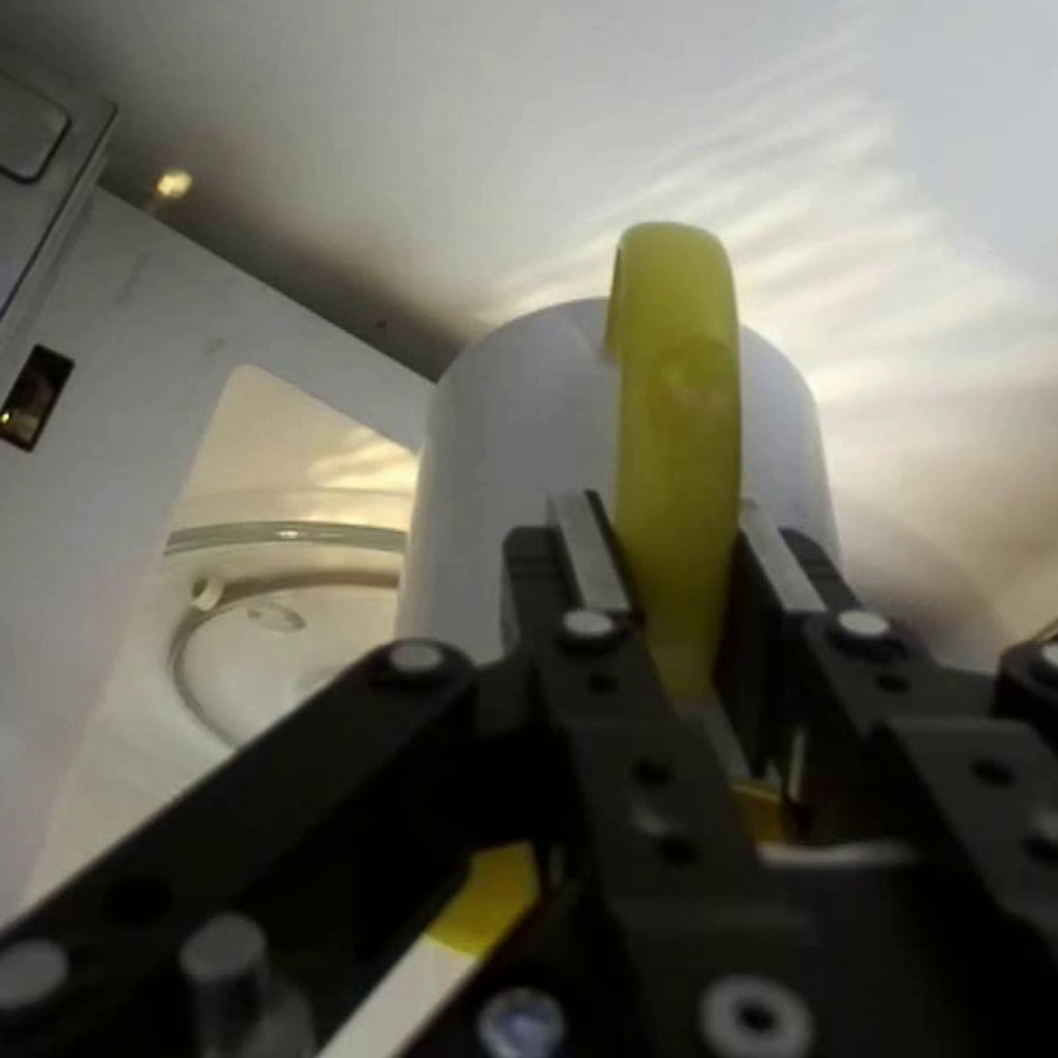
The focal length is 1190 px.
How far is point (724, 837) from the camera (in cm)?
8.7
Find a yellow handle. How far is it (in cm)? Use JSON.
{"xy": [673, 311], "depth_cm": 16.2}
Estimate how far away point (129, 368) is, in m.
0.29
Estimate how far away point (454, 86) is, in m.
0.29
